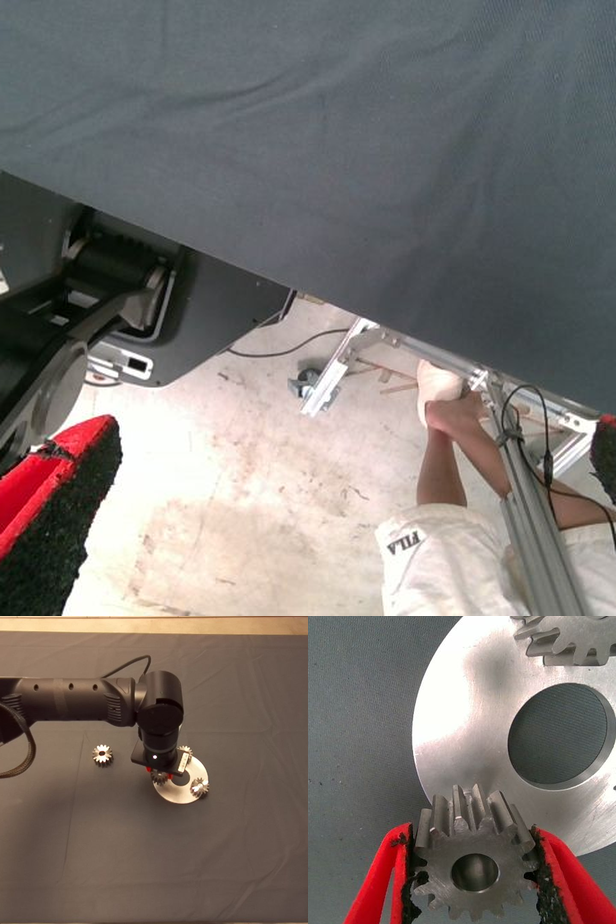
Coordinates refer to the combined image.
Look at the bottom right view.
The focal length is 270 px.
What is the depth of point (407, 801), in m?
0.142
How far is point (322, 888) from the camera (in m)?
0.162
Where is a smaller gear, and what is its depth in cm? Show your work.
Position in the image: (473, 868)
Opposite edges: (416, 853), (533, 853)
Span in pixels = 533 − 416 = 117 px
Physical span ≈ 3.6 cm
Depth = focal length × physical span / span in pixels = 270 × 3.6 / 117 = 8.3 cm
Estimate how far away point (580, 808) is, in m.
0.140
